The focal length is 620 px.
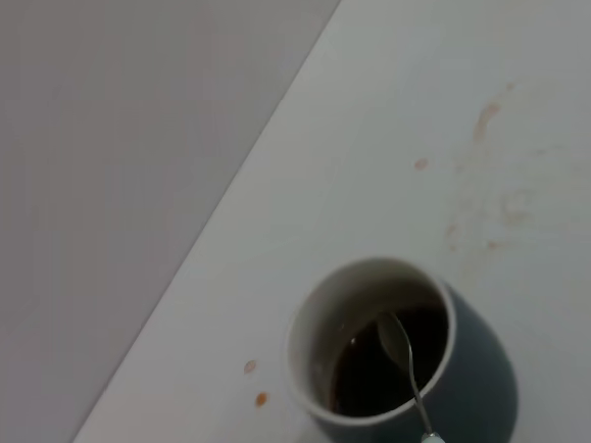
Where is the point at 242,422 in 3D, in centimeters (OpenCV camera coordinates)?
(-3.2, 12.1, 37.7)

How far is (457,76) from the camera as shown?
1.516 feet

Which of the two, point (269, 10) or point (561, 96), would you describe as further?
point (269, 10)

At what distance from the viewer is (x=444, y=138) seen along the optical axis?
431 millimetres

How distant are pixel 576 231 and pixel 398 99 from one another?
0.611 ft

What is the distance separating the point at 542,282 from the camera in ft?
1.090

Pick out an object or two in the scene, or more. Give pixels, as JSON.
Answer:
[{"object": "spoon", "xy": [407, 359]}, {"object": "cup", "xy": [485, 373]}]

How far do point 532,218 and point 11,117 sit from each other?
31.2 centimetres

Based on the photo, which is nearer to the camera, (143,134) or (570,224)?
(570,224)

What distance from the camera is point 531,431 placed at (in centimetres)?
29.2

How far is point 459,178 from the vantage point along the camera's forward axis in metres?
0.403

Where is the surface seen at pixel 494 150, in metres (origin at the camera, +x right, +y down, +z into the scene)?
(0.128, -0.046, 0.402)

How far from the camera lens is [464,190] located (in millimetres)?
395

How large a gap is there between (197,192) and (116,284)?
0.319 feet

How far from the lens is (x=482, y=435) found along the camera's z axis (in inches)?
11.16

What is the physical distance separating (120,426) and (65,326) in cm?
7.7

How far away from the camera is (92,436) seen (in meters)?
0.432

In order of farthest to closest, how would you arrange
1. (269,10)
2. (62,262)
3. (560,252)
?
(269,10)
(62,262)
(560,252)
